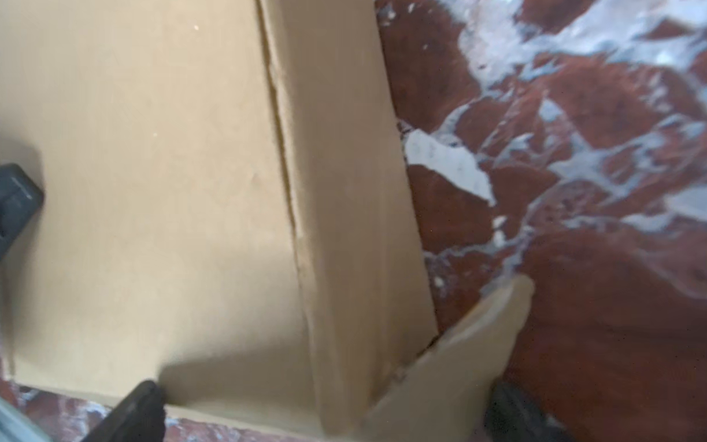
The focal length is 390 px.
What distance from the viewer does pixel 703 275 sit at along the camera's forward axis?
86 millimetres

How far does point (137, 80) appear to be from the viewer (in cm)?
9.4

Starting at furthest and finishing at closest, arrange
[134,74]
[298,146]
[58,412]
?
[58,412], [134,74], [298,146]

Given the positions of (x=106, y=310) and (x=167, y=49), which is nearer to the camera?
(x=167, y=49)

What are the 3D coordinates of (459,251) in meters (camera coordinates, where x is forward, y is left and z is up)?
(0.109, -0.028, -0.007)

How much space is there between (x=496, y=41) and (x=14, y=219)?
159 mm

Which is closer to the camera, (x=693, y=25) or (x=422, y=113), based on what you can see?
(x=693, y=25)

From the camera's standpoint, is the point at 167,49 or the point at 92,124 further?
the point at 92,124

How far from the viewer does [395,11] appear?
11.0 cm

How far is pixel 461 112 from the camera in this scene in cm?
10.5

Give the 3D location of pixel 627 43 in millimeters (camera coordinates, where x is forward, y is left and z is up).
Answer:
(86, -59, 36)

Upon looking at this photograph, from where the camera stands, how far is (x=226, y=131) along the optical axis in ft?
0.26

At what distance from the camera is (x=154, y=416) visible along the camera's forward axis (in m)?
0.09

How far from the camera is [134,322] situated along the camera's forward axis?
0.339 feet

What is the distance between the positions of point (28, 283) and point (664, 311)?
0.19 m

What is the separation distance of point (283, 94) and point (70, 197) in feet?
0.29

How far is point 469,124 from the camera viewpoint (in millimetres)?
104

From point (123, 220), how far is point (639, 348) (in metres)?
0.13

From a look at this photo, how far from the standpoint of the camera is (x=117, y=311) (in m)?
0.11

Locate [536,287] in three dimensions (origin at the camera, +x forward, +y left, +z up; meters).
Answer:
(0.101, -0.044, -0.014)

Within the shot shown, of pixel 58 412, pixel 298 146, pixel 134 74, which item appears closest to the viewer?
pixel 298 146

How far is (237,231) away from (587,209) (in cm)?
7.9

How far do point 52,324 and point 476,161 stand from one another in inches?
5.71
